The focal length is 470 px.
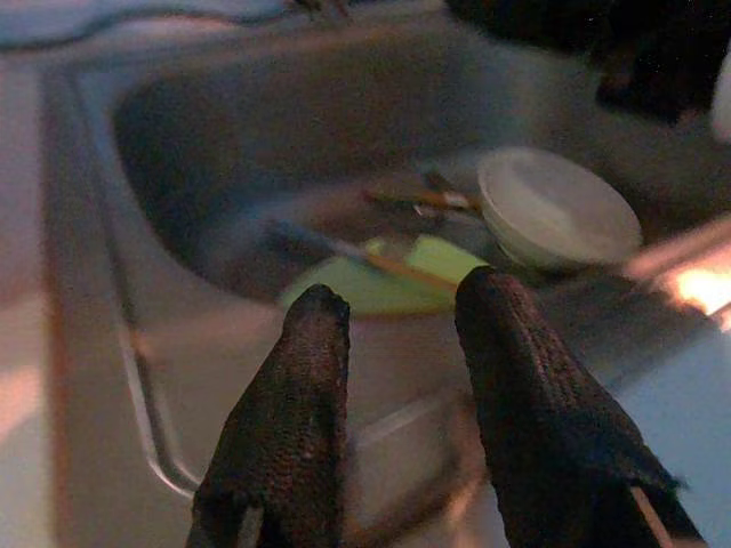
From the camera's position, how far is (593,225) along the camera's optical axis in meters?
0.445

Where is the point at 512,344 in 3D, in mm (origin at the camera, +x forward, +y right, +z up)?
(74, 23, -11)

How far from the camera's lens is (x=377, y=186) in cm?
52.6

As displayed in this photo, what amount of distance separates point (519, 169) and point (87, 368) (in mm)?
462

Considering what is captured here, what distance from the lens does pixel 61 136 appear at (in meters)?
0.266

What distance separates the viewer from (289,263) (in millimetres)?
445

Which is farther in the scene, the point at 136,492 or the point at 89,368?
the point at 89,368

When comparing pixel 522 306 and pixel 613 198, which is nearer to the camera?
pixel 522 306

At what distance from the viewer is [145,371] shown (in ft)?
0.446

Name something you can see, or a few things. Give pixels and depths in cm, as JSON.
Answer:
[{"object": "white bowl", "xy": [554, 210], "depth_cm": 45.9}, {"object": "green plate", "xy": [377, 285], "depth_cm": 41.6}]

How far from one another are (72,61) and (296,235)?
227 mm

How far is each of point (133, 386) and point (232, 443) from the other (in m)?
0.086

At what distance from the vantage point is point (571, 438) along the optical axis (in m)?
0.060

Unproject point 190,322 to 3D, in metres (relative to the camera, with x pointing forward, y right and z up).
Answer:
(0.153, -0.059, -0.016)

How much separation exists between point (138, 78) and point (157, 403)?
302 millimetres

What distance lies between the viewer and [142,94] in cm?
33.4

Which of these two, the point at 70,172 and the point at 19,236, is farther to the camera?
the point at 70,172

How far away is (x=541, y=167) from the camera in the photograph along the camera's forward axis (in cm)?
50.6
